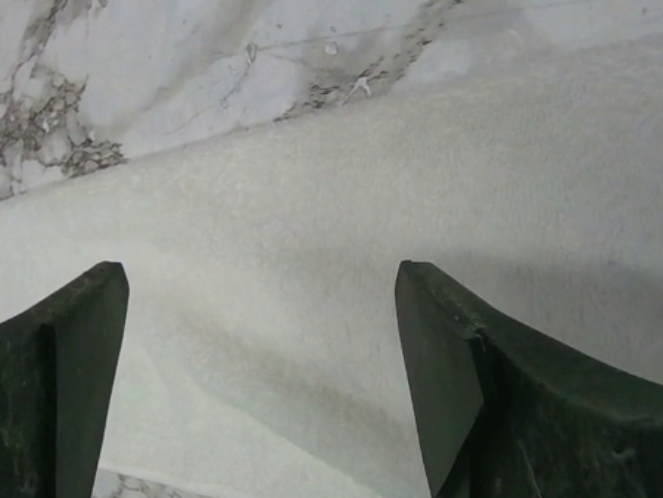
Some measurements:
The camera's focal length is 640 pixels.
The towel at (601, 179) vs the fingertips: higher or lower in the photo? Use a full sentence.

In the photo, the towel at (601, 179) appears higher than the fingertips.

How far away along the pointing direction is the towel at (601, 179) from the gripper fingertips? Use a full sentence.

Only counting the approach direction, the towel at (601, 179) is forward of the fingertip plane by 1.8 cm.

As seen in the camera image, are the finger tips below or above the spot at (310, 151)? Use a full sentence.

In the camera image, the finger tips are below the spot at (310, 151).

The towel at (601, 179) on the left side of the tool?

nope

